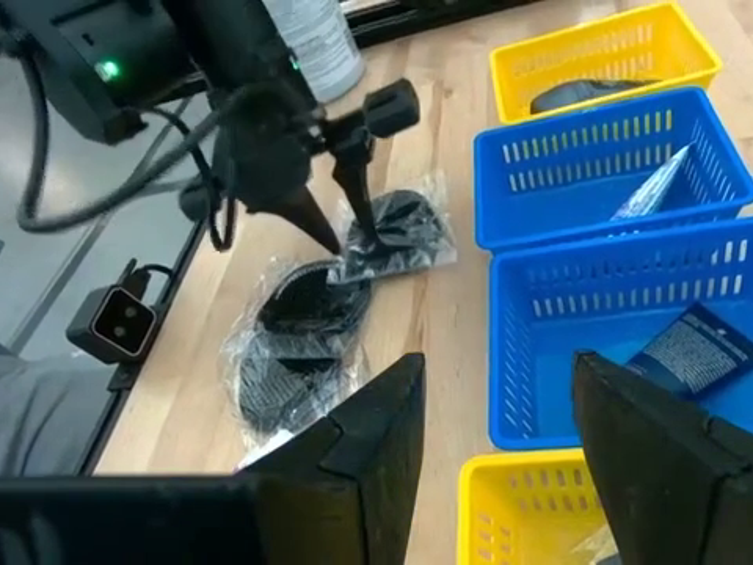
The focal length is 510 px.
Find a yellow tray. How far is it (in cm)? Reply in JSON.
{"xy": [642, 44], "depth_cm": 42.2}
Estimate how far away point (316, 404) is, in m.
0.324
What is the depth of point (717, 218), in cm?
26.7
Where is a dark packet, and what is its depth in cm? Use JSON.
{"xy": [702, 353], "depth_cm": 26.1}
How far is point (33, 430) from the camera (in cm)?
66.5
